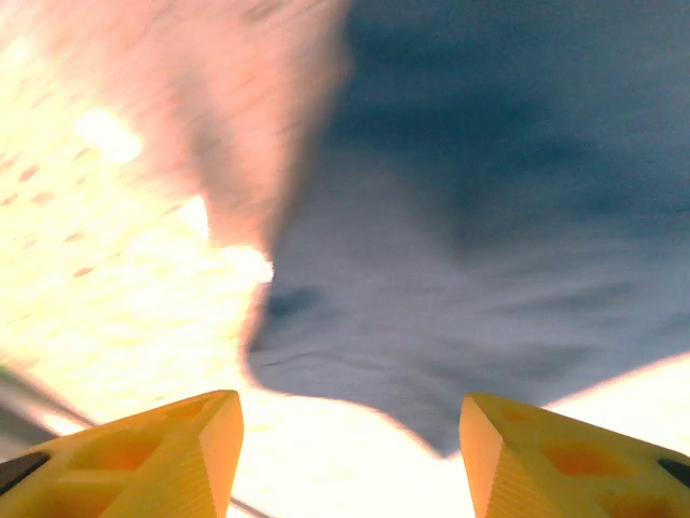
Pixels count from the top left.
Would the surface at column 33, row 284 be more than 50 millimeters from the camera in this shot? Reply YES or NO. YES
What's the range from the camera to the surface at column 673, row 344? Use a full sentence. From the lens, the surface at column 673, row 344 is about 161 millimeters away.
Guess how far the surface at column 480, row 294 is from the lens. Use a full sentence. The surface at column 480, row 294 lies at roughly 140 millimeters from the camera.
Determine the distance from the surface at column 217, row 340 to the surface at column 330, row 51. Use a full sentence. A string stretched from the surface at column 217, row 340 to the surface at column 330, row 51 would measure 94 millimeters.
